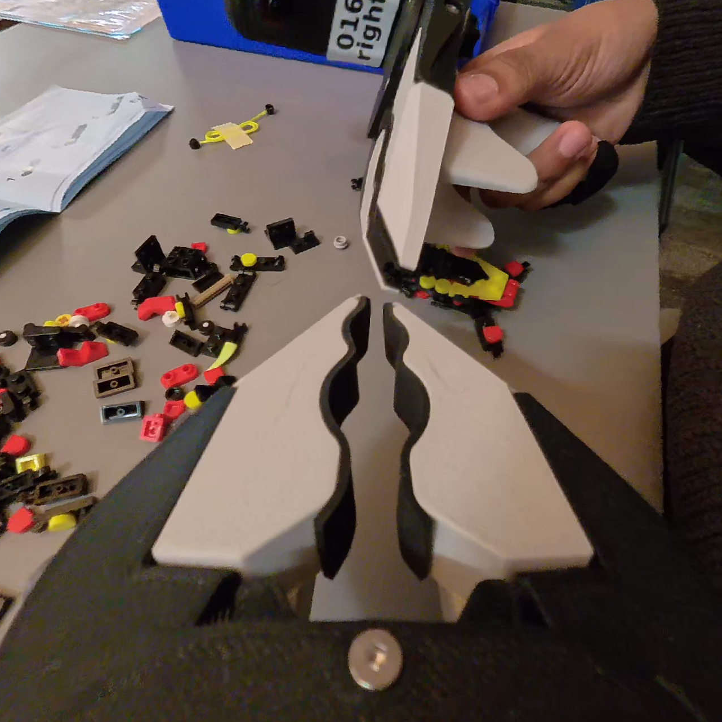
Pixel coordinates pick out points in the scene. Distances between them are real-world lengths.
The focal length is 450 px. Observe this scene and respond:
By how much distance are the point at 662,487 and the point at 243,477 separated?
18.0cm

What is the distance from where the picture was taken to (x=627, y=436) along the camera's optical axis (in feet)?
0.635

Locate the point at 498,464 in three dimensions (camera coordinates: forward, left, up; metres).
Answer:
(0.078, -0.024, -0.018)

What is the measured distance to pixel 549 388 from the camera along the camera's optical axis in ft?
0.682

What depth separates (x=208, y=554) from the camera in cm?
6.7

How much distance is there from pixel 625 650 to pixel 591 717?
1.2 centimetres

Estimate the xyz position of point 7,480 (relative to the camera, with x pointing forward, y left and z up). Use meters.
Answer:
(0.179, 0.132, -0.044)

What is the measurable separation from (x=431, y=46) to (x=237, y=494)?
15.7 cm

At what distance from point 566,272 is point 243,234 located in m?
0.189

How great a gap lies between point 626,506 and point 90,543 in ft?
0.266

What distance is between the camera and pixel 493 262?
0.842ft

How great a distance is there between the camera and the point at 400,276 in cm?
14.9

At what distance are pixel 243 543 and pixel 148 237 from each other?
0.808ft

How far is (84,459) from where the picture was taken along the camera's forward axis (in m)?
0.191

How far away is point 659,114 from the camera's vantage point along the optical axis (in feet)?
0.768

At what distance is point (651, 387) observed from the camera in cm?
20.8

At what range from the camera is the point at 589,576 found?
0.062 m

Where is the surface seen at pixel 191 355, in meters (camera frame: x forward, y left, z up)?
(0.218, 0.079, 0.003)
